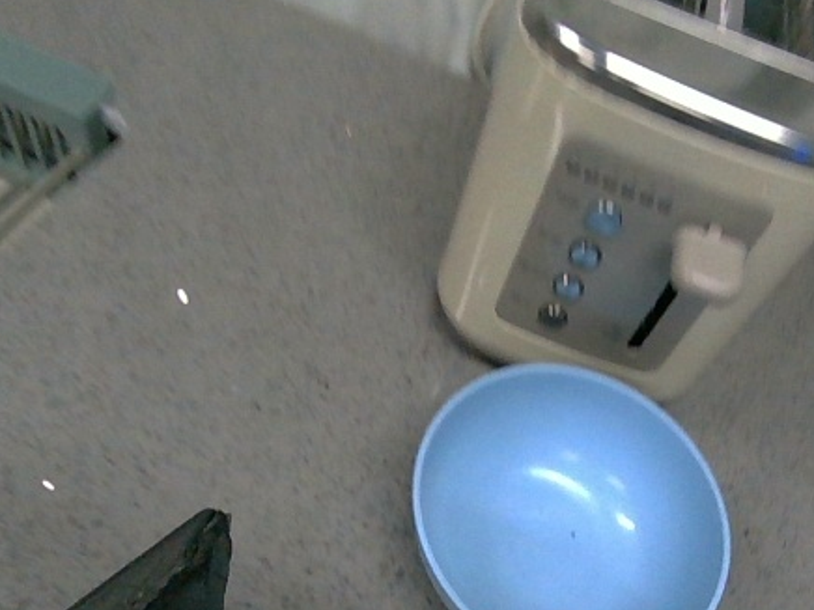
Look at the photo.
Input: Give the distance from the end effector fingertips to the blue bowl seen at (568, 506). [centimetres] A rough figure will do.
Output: About 26 cm straight-line.
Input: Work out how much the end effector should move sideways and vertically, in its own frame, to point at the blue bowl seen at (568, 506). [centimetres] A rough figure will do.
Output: It's 4 cm to the right and 15 cm down.
